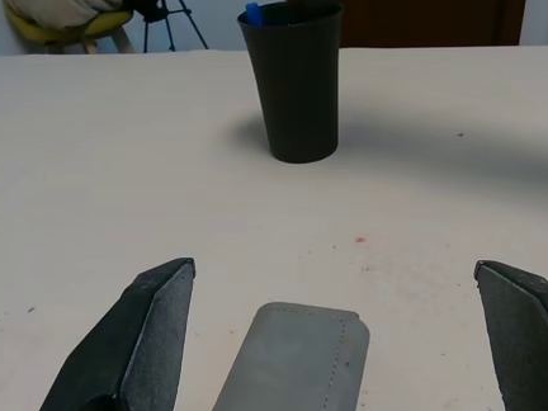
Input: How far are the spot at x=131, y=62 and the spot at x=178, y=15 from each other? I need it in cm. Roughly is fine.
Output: around 167 centimetres
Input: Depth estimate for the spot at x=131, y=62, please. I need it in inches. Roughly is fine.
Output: around 29 inches
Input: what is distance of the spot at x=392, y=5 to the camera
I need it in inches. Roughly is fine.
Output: around 78 inches
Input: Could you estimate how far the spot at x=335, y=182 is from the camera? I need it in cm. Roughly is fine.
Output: around 38 centimetres
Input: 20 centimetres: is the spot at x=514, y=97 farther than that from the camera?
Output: yep
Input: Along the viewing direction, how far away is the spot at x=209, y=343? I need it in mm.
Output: around 265 millimetres
